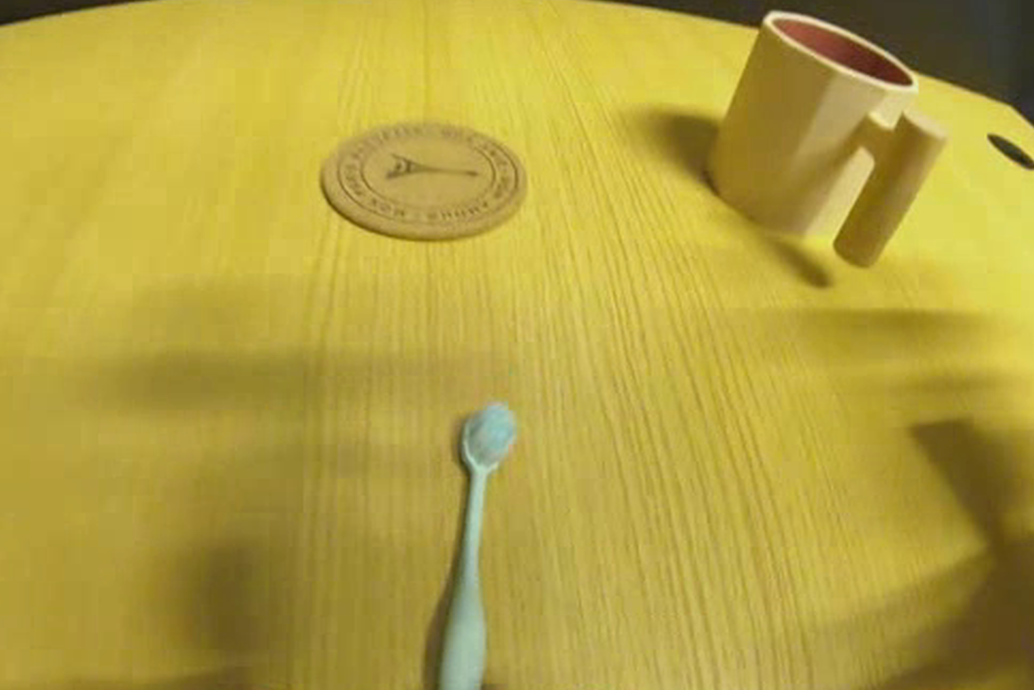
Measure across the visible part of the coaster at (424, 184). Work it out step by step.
Real size ≈ 9.0 cm
Opposite edges: (321, 181), (524, 181)
Size in pixels = 524 − 321 = 203 px
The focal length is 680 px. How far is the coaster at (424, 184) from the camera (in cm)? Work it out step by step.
Depth = focal length × real size / size in pixels = 680 × 9.0 / 203 = 30.1 cm
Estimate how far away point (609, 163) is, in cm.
30.8
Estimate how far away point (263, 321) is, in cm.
23.4
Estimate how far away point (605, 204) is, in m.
0.29
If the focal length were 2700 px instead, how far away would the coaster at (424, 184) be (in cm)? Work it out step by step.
Depth = focal length × real size / size in pixels = 2700 × 9.0 / 203 = 119.7 cm
